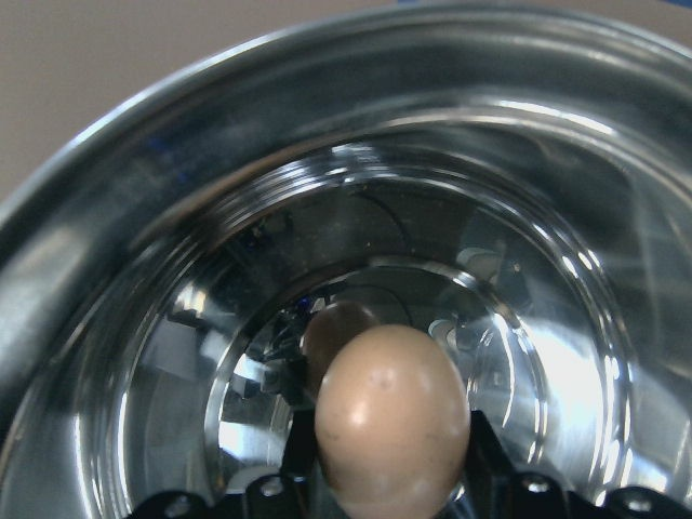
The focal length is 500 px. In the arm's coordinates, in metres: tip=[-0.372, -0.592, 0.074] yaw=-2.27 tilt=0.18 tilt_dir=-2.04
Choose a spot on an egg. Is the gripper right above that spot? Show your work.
Egg: pixel (391, 421)
Where the gripper would land: (387, 440)
Error right in the picture ≈ -0.008 m
Error up in the picture ≈ 0.020 m
Picture right, in the arm's axes = (cos(yaw), sin(yaw)) = (cos(-2.27), sin(-2.27)) = (-0.644, -0.765)
Picture up, in the arm's axes = (-sin(yaw), cos(yaw)) = (0.765, -0.644)
Move = error right · picture right + error up · picture up = -0.008 · (-0.644, -0.765) + 0.020 · (0.765, -0.644) = (0.020, -0.007) m
Target = tip + move = (-0.372, -0.592) + (0.020, -0.007) = (-0.352, -0.599) m
Length of the move = √(0.020² + (-0.007)²) = 0.021 m
Lined up (within 0.02 m)? 0.021 ≥ 0.02, so no
